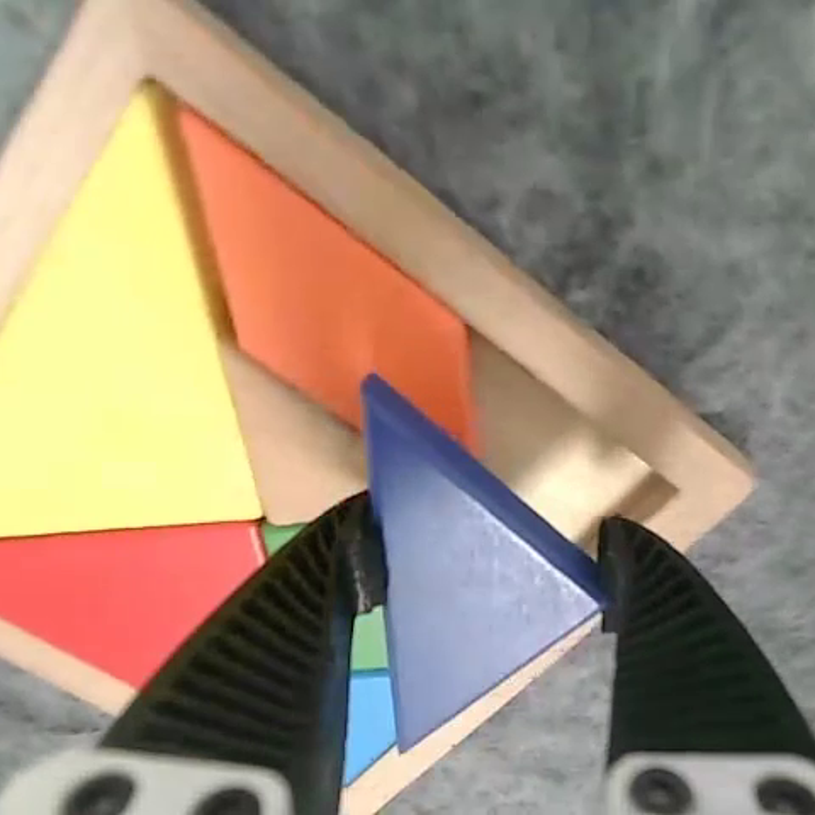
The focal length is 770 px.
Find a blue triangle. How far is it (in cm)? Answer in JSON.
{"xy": [488, 584], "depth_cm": 12.1}
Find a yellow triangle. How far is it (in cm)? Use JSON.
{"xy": [95, 423], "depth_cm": 14.4}
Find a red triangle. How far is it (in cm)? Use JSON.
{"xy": [114, 598], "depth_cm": 16.6}
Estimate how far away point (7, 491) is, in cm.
15.3
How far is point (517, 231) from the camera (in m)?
0.13
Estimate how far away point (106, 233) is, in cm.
12.6
